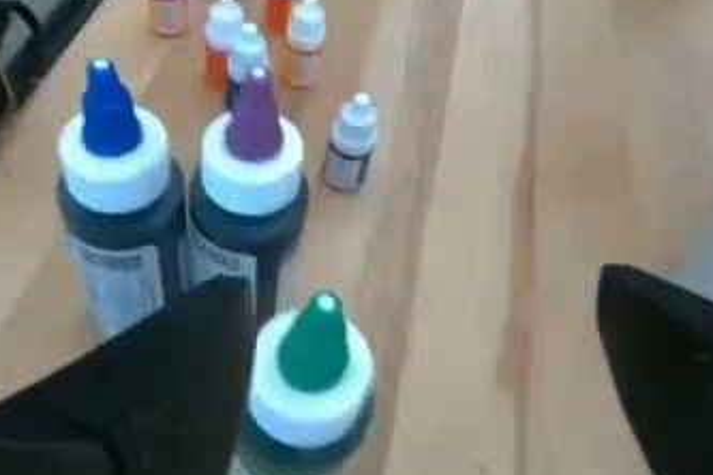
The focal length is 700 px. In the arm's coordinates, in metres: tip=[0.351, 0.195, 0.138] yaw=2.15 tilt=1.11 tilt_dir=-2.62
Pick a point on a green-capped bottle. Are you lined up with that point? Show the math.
Green-capped bottle: pixel (309, 405)
Spot straight below the gripper: (372, 451)
Error right in the image ~ -0.016 m
Error up in the image ~ 0.002 m
Image right, in the arm's axes = (cos(yaw), sin(yaw)) = (cos(2.15), sin(2.15)) = (-0.547, 0.837)
Image up, in the arm's axes = (-sin(yaw), cos(yaw)) = (-0.837, -0.547)
Move = error right * image right + error up * image up = -0.016 * (-0.547, 0.837) + 0.002 * (-0.837, -0.547) = (0.007, -0.014) m
Goal = tip + move = (0.351, 0.195) + (0.007, -0.014) = (0.358, 0.181) m
Distance to move = sqrt(0.007**2 + (-0.014)**2) = 0.016 m
Lined up (within 0.02 m)? 0.016 < 0.02, so yes
